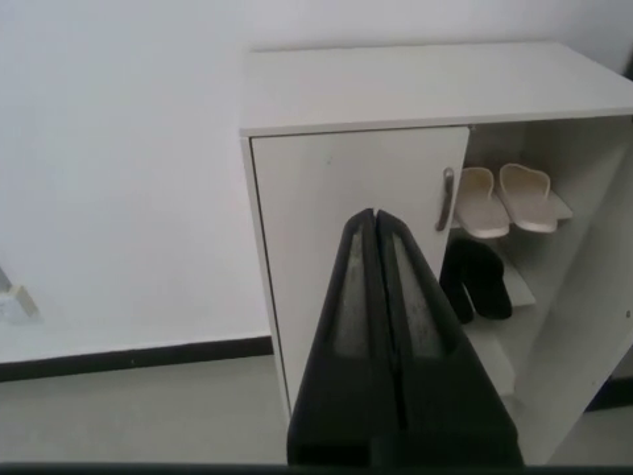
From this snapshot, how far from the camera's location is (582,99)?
48.5 centimetres

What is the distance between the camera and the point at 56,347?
102.1 centimetres

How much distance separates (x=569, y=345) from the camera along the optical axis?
2.346 ft

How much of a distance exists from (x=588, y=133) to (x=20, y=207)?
94.9 centimetres

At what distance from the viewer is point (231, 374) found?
3.475 feet

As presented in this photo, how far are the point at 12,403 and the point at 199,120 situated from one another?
0.842 metres

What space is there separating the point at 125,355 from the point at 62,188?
1.507 feet

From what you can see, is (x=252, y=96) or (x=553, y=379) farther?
(x=553, y=379)

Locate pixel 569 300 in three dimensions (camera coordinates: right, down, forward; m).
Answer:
(0.425, 0.105, 0.697)

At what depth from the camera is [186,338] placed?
1.043 meters

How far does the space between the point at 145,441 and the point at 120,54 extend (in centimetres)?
78.8

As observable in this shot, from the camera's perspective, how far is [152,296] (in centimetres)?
94.7

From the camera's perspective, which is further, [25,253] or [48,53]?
[25,253]

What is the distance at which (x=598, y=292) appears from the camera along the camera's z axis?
2.038 ft

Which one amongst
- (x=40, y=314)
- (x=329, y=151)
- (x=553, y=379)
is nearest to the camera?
(x=329, y=151)

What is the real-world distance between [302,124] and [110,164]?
1.521 feet

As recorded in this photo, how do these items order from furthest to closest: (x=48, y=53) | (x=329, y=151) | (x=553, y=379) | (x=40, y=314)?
(x=40, y=314) → (x=553, y=379) → (x=48, y=53) → (x=329, y=151)

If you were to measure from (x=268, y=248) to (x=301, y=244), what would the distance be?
0.132ft

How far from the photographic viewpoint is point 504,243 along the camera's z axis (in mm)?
890

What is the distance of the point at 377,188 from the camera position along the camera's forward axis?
0.496m

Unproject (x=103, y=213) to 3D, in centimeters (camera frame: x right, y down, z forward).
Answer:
(-39.2, -4.5, 81.1)

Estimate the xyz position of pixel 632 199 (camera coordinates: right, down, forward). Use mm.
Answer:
(411, -49, 534)

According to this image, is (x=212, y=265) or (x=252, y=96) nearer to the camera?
(x=252, y=96)
